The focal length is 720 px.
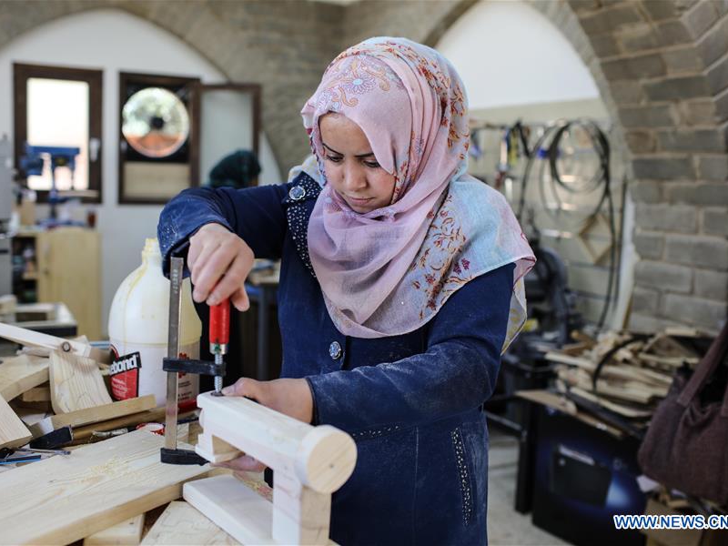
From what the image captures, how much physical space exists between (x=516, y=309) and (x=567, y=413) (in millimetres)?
2003

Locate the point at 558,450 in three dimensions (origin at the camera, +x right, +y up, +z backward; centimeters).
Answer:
(88, -80, -327)

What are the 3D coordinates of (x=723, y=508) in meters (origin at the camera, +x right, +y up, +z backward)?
(1.24, -0.81, -2.50)

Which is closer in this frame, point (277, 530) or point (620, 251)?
point (277, 530)

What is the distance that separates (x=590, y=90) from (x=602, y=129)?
31 centimetres

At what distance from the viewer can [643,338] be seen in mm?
3116

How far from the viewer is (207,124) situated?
23.8ft

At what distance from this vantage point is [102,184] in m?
7.02

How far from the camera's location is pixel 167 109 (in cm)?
728

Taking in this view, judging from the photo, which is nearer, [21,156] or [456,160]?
[456,160]

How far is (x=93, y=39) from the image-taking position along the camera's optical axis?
6.84 m

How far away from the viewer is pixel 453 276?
3.90 ft

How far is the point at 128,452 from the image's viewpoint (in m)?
1.14

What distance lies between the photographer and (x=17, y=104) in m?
6.58

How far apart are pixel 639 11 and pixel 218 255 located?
2.59 meters

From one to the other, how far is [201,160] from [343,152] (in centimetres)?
625

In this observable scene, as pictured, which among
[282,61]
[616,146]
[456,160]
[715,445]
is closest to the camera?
[456,160]

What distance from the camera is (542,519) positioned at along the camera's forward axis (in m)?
3.35

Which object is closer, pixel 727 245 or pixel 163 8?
pixel 727 245

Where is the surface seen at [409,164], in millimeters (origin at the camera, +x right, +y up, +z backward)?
(79, 191, -1266)

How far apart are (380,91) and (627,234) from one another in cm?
401

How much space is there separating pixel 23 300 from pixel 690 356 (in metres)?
5.21

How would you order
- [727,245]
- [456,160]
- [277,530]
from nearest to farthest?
[277,530] < [456,160] < [727,245]
